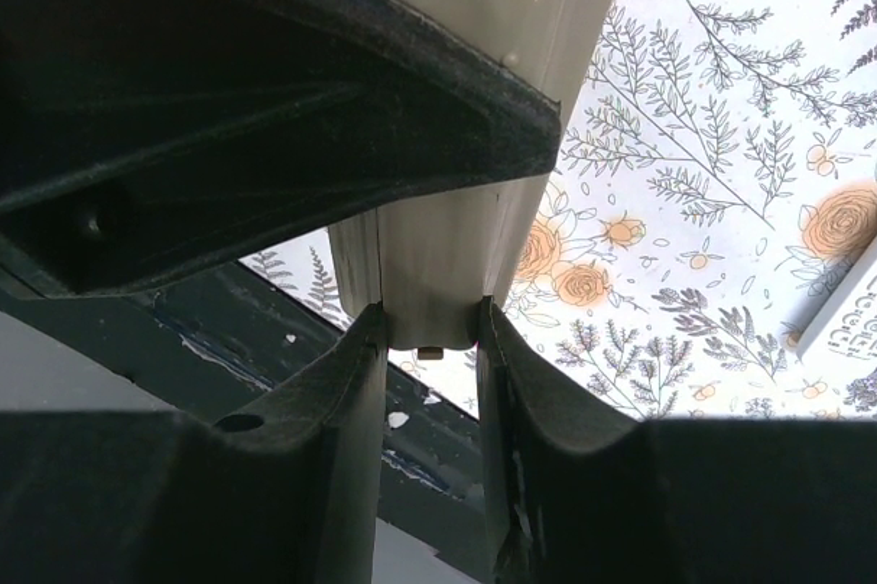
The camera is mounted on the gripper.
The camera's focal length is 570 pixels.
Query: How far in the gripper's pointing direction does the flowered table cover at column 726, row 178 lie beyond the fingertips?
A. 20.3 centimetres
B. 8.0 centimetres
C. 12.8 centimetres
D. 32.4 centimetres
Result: C. 12.8 centimetres
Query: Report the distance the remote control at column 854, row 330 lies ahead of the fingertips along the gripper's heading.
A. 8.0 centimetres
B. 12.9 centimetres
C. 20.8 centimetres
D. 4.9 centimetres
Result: A. 8.0 centimetres
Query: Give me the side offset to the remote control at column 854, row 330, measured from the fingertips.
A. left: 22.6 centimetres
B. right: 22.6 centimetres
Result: B. right: 22.6 centimetres
